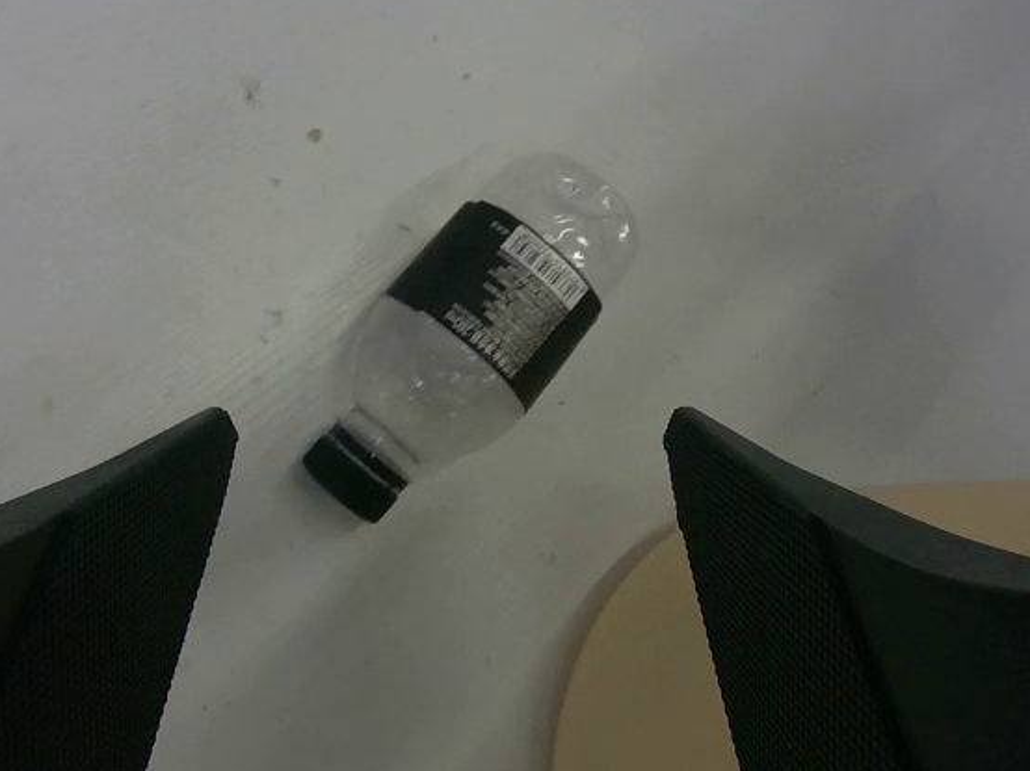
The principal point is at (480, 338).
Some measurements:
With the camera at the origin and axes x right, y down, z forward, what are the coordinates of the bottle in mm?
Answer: -2, -3, 217
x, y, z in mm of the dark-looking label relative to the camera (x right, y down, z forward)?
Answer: 5, -16, 220
